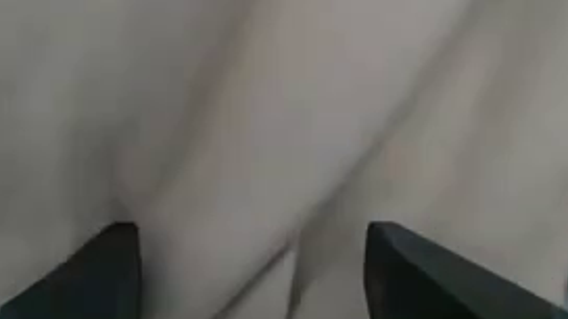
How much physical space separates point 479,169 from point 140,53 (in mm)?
68

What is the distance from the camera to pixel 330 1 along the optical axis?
12.1 cm

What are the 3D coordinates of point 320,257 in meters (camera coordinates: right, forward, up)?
(0.006, 0.129, -0.018)

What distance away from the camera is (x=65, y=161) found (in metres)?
0.119

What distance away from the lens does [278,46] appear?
0.120 metres

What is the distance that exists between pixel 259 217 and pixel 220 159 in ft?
0.040

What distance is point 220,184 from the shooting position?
11.8 centimetres

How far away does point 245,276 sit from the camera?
0.393 feet

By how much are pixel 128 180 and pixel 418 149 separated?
5.5 centimetres

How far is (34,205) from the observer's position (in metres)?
0.118

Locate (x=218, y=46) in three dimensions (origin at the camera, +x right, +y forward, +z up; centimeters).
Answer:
(-1.2, 12.3, 2.1)

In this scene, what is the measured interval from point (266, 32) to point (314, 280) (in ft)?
0.153

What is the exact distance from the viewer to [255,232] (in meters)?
0.118

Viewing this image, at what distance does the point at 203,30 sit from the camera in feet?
0.401

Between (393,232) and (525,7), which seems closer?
(393,232)

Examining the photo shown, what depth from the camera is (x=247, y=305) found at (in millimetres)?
124

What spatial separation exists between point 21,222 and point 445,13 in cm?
8.6

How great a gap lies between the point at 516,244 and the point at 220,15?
0.072 m

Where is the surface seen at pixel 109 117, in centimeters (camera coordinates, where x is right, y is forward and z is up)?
(-3.2, 12.0, 0.8)
